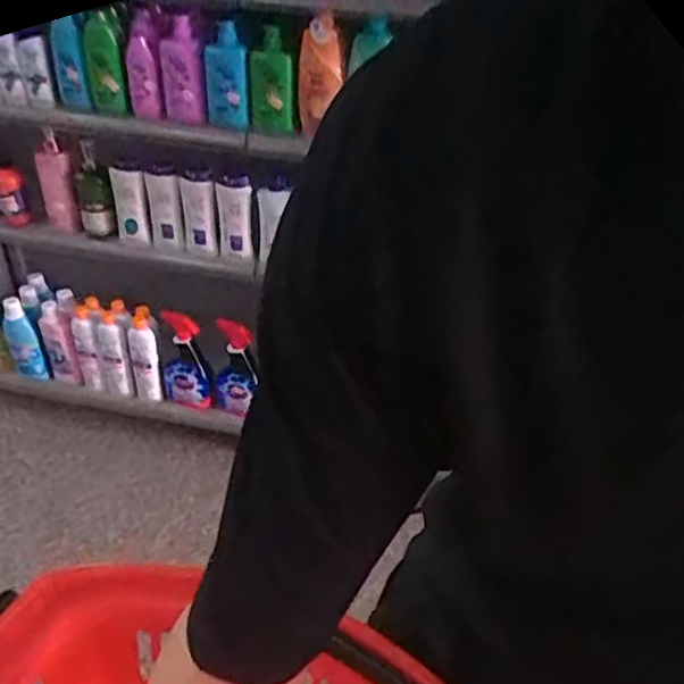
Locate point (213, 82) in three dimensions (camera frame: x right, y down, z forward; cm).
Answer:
(-29.7, -59.9, 163.4)

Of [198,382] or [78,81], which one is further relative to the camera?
[78,81]

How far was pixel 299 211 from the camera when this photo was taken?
0.27m

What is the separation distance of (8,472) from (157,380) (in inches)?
17.36

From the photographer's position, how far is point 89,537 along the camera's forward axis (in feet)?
6.07

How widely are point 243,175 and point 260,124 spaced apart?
12.7 centimetres

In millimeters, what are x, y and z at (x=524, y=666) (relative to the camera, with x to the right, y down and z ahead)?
(106, 188, 410)

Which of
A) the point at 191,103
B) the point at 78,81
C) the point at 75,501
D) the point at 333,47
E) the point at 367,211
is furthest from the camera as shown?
the point at 78,81

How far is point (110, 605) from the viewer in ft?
1.68

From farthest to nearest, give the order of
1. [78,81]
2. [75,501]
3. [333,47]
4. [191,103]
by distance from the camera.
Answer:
[78,81] > [75,501] > [191,103] > [333,47]

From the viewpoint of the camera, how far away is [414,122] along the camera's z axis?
30.6 centimetres

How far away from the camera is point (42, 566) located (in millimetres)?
1790

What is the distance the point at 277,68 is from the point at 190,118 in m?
0.23

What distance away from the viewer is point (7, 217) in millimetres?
1907

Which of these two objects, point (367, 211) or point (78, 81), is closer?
point (367, 211)

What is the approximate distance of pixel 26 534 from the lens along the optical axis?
1.77 meters

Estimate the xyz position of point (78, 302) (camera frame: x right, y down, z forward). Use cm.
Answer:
(-70.3, -10.5, 189.4)

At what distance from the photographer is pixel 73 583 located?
489 mm

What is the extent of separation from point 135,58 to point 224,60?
446 millimetres

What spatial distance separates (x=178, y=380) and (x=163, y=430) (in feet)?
0.46

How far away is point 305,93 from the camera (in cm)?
159.9

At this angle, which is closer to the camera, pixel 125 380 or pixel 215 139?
pixel 215 139

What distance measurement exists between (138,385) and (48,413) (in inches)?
12.23
